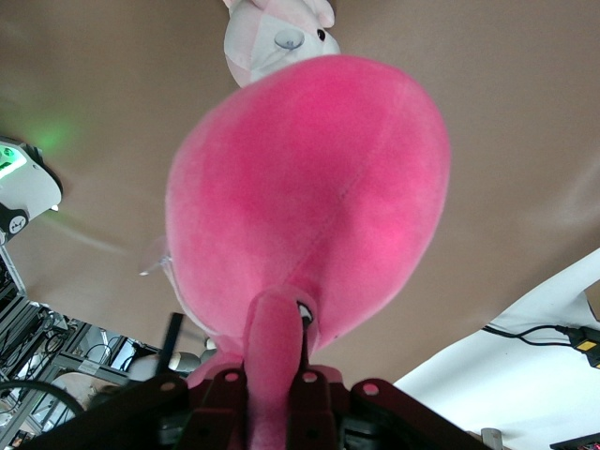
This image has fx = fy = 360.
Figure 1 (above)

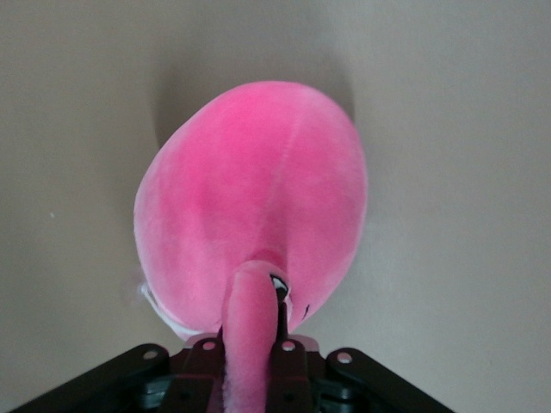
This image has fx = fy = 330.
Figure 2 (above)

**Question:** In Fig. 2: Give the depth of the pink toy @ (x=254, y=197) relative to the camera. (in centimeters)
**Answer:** 16.8 cm

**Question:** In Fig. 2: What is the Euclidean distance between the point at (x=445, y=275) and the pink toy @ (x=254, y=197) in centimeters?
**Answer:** 21.1 cm

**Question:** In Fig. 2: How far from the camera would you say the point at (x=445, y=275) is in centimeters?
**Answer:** 29.1 cm

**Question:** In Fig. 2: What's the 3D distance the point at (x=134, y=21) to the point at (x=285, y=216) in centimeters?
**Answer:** 18.6 cm

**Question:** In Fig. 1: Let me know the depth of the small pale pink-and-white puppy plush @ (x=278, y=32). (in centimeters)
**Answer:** 32.4 cm

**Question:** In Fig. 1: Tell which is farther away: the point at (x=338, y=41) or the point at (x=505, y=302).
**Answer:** the point at (x=505, y=302)

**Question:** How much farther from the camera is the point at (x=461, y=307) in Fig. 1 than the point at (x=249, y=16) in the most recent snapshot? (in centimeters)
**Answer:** 54.3 cm

